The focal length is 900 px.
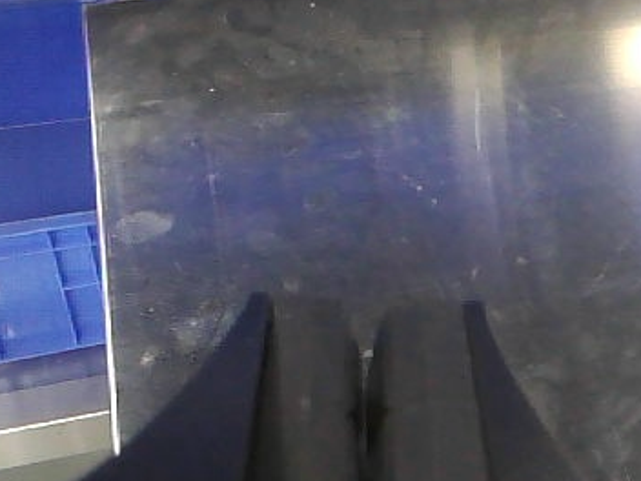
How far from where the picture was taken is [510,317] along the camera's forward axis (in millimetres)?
367

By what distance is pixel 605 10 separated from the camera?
51.9 centimetres

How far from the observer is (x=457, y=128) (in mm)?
445

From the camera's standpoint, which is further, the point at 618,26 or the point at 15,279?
the point at 15,279

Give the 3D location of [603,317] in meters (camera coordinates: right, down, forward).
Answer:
(0.115, 0.031, 0.368)

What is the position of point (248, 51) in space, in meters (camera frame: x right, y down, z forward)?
(-0.039, -0.101, 0.476)

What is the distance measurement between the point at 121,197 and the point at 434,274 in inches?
5.58

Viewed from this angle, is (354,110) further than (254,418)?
Yes

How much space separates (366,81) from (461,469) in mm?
394

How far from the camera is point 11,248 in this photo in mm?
700

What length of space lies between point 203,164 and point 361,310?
106 mm

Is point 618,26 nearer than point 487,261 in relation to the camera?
No

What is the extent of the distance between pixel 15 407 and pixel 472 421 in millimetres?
758

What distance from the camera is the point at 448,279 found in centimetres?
38.0

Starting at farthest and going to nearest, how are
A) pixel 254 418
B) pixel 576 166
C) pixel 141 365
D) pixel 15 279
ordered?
pixel 15 279, pixel 576 166, pixel 141 365, pixel 254 418

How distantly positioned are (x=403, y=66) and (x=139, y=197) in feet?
0.539

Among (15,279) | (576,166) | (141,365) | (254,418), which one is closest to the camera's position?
(254,418)

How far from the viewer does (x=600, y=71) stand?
1.579 feet

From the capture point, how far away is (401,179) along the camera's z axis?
419 millimetres

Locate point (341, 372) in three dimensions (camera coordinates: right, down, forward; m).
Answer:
(0.002, 0.015, 0.106)

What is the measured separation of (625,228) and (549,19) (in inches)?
6.51

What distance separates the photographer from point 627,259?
38.9cm

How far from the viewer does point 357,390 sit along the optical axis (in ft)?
0.345
